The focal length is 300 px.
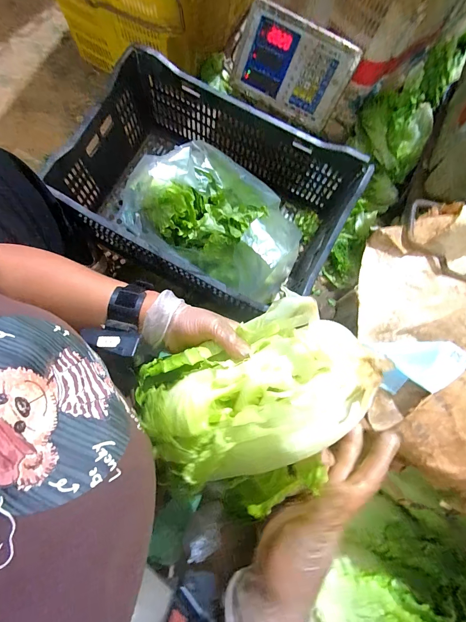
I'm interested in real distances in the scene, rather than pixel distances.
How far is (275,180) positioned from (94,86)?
2.418 ft

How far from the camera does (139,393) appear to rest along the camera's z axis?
310 mm

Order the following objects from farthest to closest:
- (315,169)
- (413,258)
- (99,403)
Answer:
(315,169) → (413,258) → (99,403)

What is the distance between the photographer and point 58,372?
0.204m

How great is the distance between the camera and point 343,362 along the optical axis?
0.797ft

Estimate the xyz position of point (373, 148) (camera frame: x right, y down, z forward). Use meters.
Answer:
(0.421, -0.487, 0.951)

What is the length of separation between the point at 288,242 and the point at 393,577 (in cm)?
46.7

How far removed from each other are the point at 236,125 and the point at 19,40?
924 millimetres

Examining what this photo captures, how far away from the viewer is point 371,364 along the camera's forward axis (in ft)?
0.801

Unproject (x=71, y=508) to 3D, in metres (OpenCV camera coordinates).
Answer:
(-0.092, 0.113, 0.160)

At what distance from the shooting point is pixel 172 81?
2.302 ft

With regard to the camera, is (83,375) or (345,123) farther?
(345,123)

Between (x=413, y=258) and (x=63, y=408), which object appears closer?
(x=63, y=408)

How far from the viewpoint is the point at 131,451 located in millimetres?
207

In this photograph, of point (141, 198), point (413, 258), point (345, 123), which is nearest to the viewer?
point (413, 258)

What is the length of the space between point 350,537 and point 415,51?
1.233 metres

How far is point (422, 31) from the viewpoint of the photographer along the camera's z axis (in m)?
0.822

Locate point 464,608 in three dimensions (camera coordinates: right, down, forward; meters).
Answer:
(0.295, 0.383, 0.393)

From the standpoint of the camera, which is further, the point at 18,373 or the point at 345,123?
the point at 345,123

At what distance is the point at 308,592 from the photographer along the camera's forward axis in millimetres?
203

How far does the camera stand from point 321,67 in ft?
2.090

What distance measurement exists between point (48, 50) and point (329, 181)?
1.077 m

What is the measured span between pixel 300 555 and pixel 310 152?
733 mm
